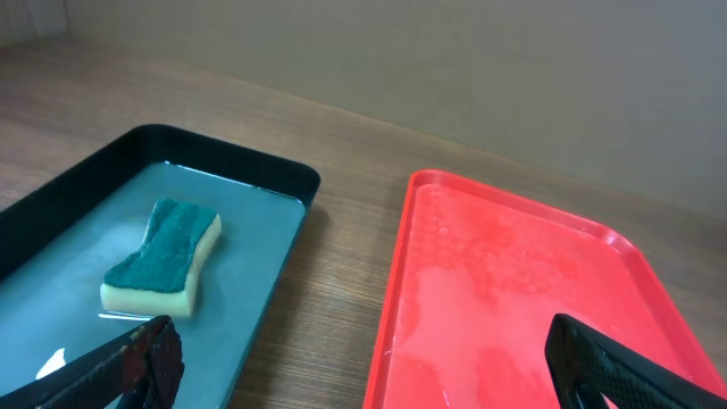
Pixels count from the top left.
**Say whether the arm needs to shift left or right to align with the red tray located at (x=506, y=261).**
right

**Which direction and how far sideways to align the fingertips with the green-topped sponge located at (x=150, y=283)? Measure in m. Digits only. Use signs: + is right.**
-0.138

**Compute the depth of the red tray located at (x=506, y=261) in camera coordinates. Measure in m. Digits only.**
0.392

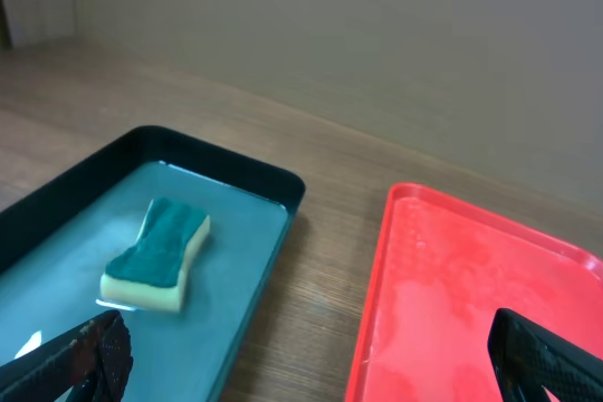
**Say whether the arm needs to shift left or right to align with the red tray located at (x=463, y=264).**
right

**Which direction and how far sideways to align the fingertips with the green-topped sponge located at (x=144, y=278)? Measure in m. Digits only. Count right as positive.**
-0.112

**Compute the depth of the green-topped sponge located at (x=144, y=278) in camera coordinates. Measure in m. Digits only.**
0.246

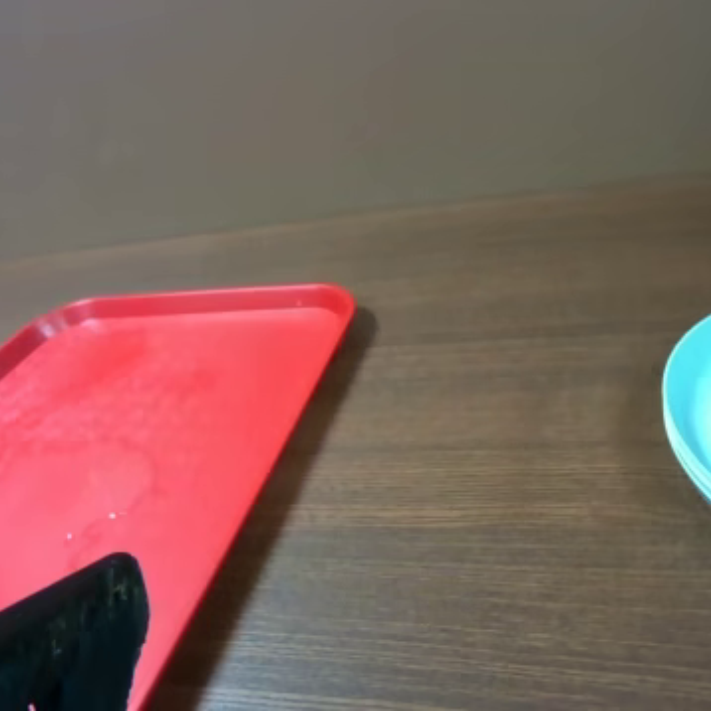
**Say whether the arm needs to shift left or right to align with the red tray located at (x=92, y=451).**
left

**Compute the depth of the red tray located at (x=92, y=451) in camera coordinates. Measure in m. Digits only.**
0.399

